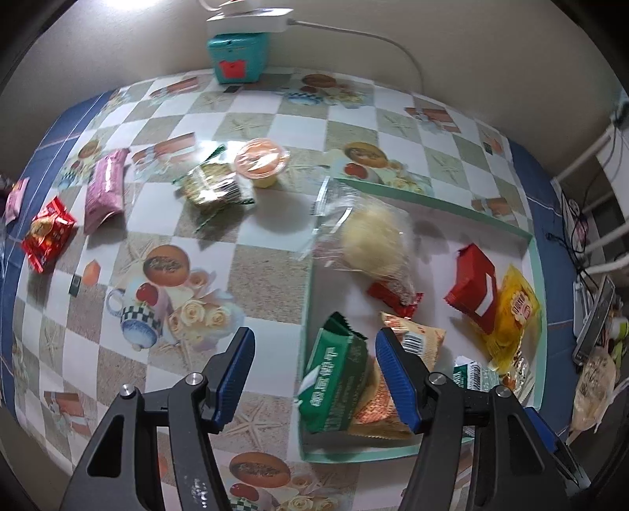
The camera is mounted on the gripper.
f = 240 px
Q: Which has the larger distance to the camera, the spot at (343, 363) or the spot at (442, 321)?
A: spot at (442, 321)
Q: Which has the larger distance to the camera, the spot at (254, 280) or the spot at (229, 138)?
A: spot at (229, 138)
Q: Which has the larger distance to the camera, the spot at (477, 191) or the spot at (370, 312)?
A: spot at (477, 191)
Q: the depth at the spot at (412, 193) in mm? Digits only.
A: 203
